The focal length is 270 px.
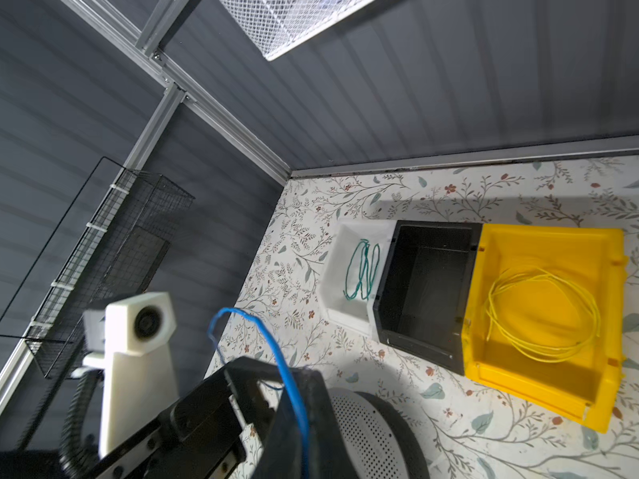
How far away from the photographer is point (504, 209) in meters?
0.429

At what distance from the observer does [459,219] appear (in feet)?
1.528

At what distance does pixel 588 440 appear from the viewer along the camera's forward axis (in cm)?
29.6

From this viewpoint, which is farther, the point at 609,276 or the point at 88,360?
the point at 609,276

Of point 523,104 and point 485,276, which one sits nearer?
point 485,276

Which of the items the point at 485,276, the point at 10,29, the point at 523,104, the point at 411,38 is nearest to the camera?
the point at 485,276

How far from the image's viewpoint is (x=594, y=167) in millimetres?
381

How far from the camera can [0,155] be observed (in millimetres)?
450

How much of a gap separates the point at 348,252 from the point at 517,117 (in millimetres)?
338

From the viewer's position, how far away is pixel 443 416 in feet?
1.228

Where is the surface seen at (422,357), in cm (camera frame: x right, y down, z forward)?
(14.2, 15.4, 38.6)

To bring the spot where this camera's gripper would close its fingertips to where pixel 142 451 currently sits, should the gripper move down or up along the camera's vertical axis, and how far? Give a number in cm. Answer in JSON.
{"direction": "down", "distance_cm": 6.9}

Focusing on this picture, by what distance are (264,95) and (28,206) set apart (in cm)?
51.0

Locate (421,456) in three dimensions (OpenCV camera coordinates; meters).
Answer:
(0.133, 0.267, 0.368)

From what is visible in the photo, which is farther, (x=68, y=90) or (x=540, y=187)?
(x=68, y=90)

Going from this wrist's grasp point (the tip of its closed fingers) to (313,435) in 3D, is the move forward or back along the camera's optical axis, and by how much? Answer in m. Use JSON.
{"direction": "back", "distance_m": 0.030}

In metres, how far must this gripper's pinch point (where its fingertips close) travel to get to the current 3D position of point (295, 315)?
0.527

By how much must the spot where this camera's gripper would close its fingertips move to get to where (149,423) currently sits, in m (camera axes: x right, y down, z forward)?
(-0.105, 0.064, 0.077)

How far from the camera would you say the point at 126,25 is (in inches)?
21.05

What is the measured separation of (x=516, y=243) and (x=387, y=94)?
0.301 meters

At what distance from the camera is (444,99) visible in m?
0.442

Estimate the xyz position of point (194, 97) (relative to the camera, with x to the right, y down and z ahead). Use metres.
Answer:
(-0.316, -0.336, 0.654)

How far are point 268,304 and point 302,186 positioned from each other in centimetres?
33.2

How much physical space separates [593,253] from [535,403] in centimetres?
16.8

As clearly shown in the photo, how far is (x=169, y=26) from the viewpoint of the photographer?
0.472m

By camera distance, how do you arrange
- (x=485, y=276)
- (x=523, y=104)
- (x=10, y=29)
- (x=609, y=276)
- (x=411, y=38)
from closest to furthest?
(x=609, y=276) → (x=485, y=276) → (x=411, y=38) → (x=523, y=104) → (x=10, y=29)

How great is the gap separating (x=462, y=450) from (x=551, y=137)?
447mm
